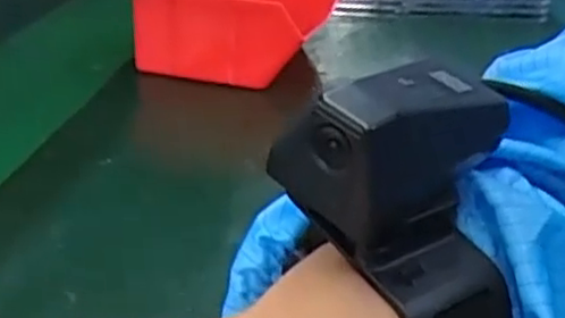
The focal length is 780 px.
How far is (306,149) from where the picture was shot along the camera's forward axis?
0.185m

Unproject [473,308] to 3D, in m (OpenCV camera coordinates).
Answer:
(0.049, 0.038, 0.206)

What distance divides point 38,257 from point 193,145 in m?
0.143

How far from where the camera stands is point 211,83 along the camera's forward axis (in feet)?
1.805

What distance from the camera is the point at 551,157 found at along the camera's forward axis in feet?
0.789

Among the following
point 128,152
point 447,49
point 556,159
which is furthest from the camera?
point 447,49

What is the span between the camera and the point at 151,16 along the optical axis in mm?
533

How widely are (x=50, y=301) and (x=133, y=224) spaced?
65mm

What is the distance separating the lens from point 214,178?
1.440 feet

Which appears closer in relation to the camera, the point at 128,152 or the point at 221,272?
the point at 221,272

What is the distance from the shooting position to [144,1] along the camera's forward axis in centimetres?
52.6

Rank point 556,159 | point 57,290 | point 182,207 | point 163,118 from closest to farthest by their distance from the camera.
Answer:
point 556,159 → point 57,290 → point 182,207 → point 163,118

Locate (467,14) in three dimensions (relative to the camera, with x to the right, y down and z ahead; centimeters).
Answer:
(16.6, -12.9, 69.8)

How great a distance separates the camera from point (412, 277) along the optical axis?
20.5 centimetres

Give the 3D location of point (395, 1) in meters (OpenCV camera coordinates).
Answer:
(0.101, -0.141, 0.700)

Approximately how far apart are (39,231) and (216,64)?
0.682ft

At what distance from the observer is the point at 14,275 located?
35.2 cm

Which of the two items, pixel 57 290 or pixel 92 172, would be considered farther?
pixel 92 172

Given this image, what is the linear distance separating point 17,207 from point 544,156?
0.266 metres

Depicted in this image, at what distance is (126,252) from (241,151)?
0.121m

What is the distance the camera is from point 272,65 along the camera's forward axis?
1.756ft

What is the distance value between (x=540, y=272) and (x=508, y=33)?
52.9 cm

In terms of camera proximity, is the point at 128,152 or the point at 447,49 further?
the point at 447,49
